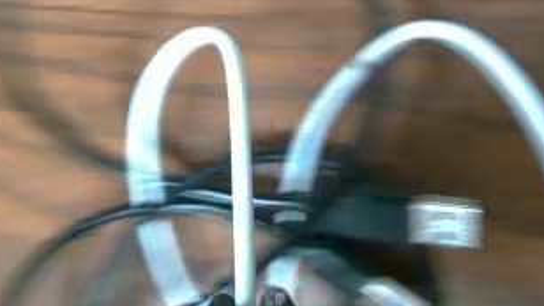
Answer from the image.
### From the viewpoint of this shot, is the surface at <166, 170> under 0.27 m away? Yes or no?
Yes.

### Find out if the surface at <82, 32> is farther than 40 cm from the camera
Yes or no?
No.

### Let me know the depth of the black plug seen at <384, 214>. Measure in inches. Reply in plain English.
The depth of the black plug seen at <384, 214> is 6.2 in.

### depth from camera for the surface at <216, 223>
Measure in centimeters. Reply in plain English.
From the lens, the surface at <216, 223> is about 17.0 cm away.

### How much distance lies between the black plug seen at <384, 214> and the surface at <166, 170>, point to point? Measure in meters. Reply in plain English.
A straight line from the black plug seen at <384, 214> to the surface at <166, 170> would be 0.067 m long.

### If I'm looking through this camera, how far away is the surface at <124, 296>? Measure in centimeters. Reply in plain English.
The camera sees the surface at <124, 296> at a depth of 17.5 cm.

